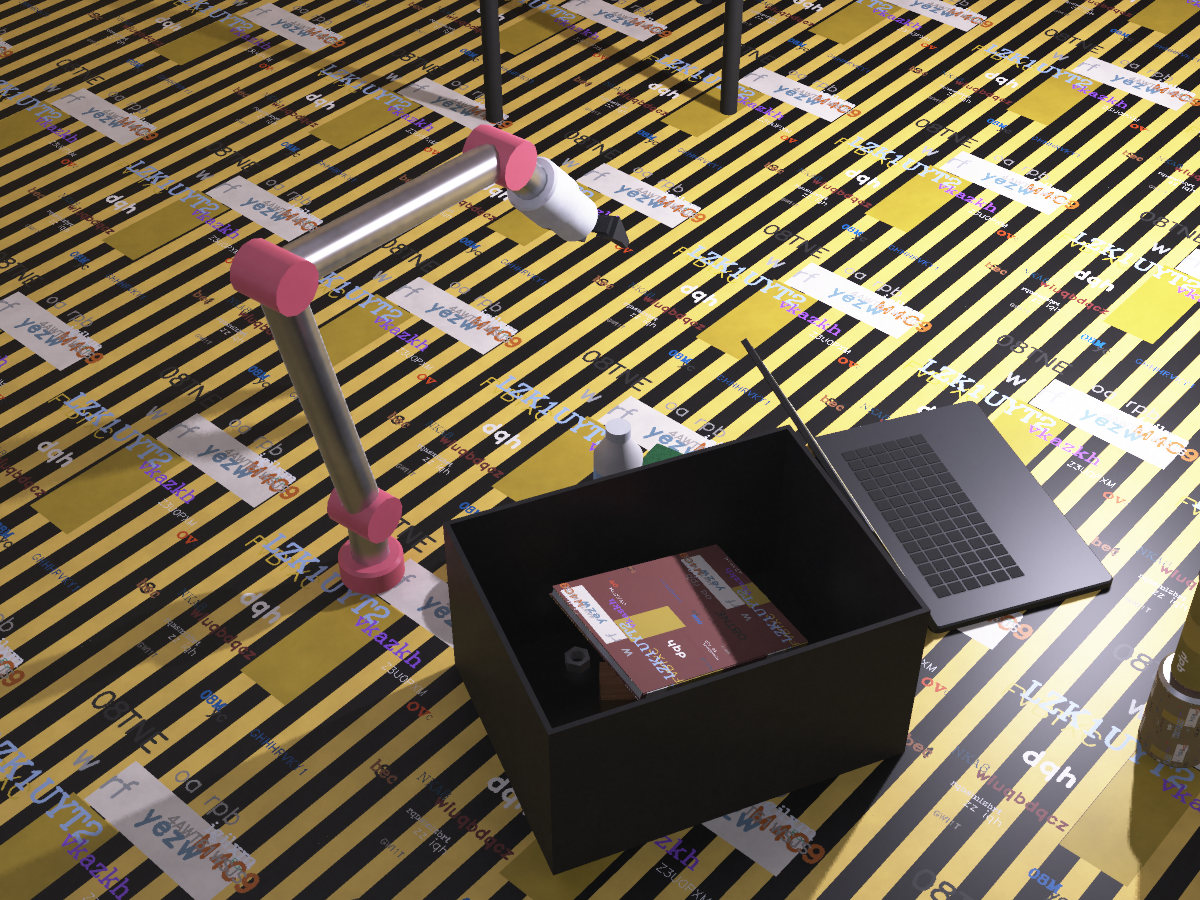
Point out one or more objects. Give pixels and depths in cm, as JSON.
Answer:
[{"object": "laptop", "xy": [955, 512], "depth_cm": 208.0}]

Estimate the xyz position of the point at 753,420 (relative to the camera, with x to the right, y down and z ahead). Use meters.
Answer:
(0.198, -0.038, 2.227)

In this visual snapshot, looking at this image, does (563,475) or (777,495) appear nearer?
(777,495)

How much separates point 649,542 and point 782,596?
0.188 m

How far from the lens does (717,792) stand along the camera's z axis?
1.734 m

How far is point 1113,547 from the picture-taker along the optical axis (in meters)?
2.053

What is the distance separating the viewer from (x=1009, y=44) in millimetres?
2963

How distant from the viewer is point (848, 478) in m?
2.127

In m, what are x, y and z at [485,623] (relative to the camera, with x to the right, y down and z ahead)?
(-0.113, 0.171, 1.701)

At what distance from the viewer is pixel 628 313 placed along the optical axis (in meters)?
2.397

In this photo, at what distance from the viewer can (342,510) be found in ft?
6.342

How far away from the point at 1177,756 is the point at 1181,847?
0.331ft

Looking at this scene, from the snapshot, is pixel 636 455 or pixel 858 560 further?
pixel 636 455

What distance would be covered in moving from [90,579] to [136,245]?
2.235ft

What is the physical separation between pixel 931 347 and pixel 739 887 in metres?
0.912

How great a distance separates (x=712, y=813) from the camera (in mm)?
1754

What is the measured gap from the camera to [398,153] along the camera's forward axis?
270.6 cm
